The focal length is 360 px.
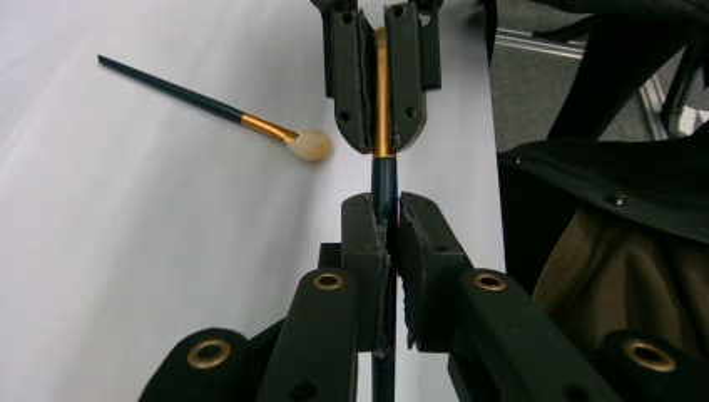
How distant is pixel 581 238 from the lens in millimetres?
295

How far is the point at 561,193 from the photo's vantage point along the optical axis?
0.33m

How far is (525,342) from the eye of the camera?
0.179 feet

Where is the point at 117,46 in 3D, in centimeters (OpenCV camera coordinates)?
(-15.7, -10.3, 23.9)

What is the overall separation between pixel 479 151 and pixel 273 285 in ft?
0.47

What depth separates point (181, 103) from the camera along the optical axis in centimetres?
22.2

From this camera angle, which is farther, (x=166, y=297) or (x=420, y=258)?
(x=166, y=297)

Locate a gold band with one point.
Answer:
(383, 126)

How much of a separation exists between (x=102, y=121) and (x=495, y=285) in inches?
9.24

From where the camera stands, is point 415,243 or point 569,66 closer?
point 415,243

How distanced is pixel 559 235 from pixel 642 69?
0.19 meters

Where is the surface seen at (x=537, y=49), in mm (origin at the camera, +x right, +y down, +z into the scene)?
(615, -510, 1212)

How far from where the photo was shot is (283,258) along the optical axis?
184 millimetres

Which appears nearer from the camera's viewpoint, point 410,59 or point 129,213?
point 410,59

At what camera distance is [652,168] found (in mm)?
304

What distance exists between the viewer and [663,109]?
1.01 meters

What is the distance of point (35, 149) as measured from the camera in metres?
0.20

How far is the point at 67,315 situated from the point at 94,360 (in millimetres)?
26
